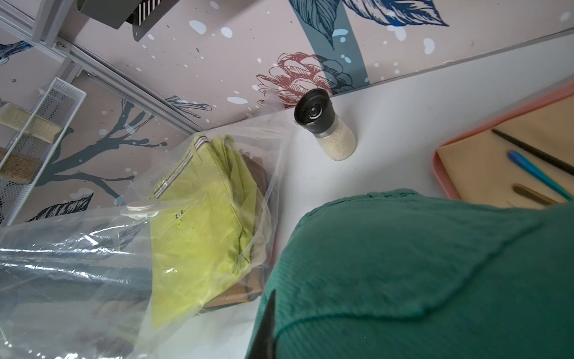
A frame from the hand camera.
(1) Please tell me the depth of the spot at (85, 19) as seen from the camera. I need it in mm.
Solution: 487 millimeters
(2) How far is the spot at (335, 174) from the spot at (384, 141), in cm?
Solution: 10.4 centimeters
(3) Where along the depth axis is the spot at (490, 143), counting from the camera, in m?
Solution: 0.288 meters
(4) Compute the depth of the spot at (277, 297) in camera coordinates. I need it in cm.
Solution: 9.3 centimeters
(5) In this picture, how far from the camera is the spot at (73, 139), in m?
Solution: 0.571 meters
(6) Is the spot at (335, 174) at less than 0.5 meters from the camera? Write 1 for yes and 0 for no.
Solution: 1
